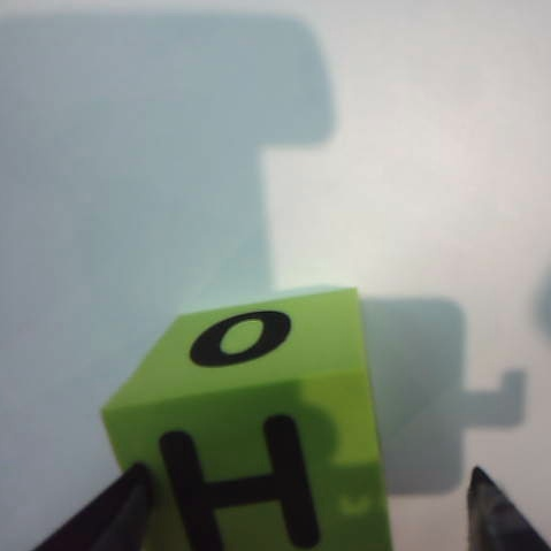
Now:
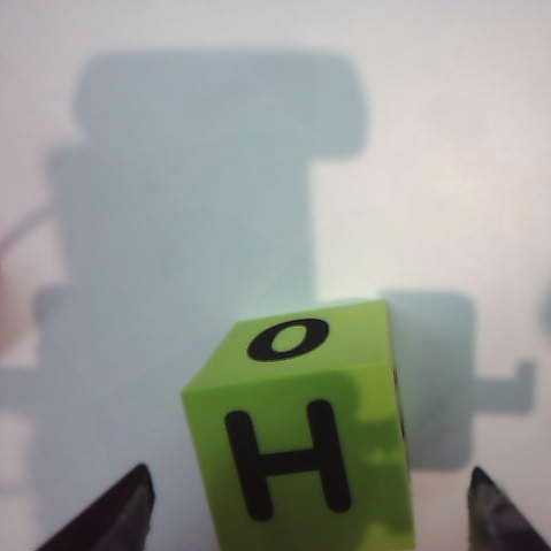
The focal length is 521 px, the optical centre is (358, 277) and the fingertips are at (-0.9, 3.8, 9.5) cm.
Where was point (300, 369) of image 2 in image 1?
[255, 377]
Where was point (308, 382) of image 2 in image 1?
[265, 393]
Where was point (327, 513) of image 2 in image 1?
out of view
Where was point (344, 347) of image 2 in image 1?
[309, 349]
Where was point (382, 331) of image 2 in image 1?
[354, 328]
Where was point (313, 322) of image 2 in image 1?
[271, 316]
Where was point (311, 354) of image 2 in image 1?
[269, 357]
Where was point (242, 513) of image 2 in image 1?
out of view
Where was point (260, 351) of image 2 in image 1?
[205, 353]
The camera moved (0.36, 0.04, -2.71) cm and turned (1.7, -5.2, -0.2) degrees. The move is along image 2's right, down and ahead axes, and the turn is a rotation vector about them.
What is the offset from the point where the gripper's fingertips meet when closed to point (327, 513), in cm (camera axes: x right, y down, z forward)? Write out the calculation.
Match in image 1: out of view, so can't triangulate
Estimated depth ≈ 12.6 cm
Right of the camera = (x − centre x) × depth ÷ focal length = (327 − 358) × 12.6 ÷ 521 = -0.7 cm
Down from the camera = (y − centre y) × depth ÷ focal length = (513 − 277) × 12.6 ÷ 521 = 5.7 cm
Offset = (right, down, depth) − fingertips = (-0.7, 5.7, 12.6) − (-0.9, 3.8, 9.5) = (0.2, 1.9, 3.1) cm
Between the fingers? no
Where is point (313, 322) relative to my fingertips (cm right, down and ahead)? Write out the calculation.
Match in image 1: (271, 316)
Lens distortion: small
Corrected for the turn = (271, 316) rotated by (-1.7, 5.2, 0.2) degrees = (319, 331)
Parallax in y = 331 − 322 = 9 px, too small to triangulate
Estimated depth ≈ 15.5 cm
Right of the camera = (x − centre x) × depth ÷ focal length = (313 − 358) × 15.5 ÷ 521 = -1.3 cm
Down from the camera = (y − centre y) × depth ÷ focal length = (322 − 277) × 15.5 ÷ 521 = 1.3 cm
Offset = (right, down, depth) − fingertips = (-1.3, 1.3, 15.5) − (-0.9, 3.8, 9.5) = (-0.4, -2.5, 6.0) cm
Between the fingers? no
